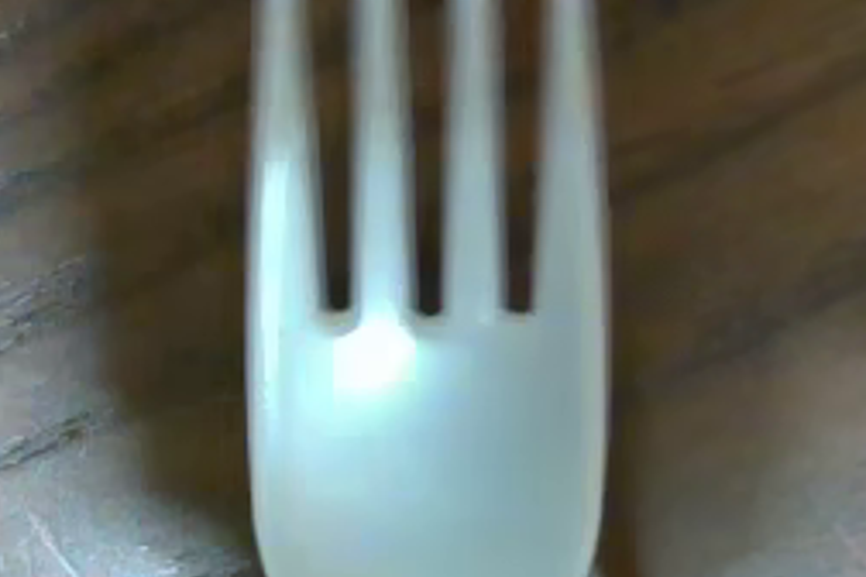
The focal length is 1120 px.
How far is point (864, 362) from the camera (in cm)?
8.3
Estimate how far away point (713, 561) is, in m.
0.090
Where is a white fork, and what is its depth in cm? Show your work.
Pixel: (427, 420)
Edge pixels: (252, 472), (603, 472)
Apparent span = 603 − 252 = 351 px
True span ≈ 2.6 cm
Distance = focal length × true span / apparent span = 1120 × 2.6 / 351 = 8.3 cm
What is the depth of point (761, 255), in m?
0.080
